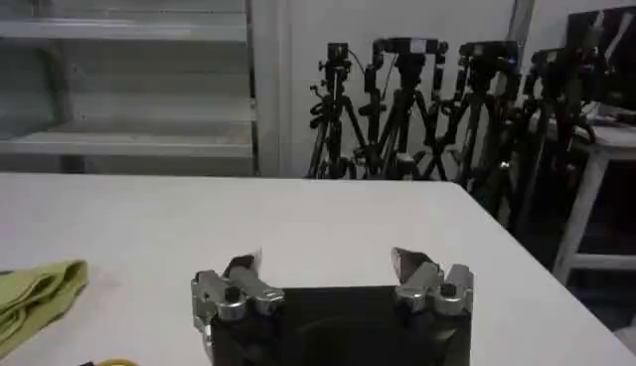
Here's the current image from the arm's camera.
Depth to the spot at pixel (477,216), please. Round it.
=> 0.5 m
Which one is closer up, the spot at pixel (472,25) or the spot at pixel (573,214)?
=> the spot at pixel (573,214)
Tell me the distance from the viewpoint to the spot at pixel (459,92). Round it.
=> 1.3 m
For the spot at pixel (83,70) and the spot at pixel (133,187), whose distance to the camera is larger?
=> the spot at pixel (83,70)
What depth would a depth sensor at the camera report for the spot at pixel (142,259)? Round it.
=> 0.4 m
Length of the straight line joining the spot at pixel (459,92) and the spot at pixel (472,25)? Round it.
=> 0.4 m
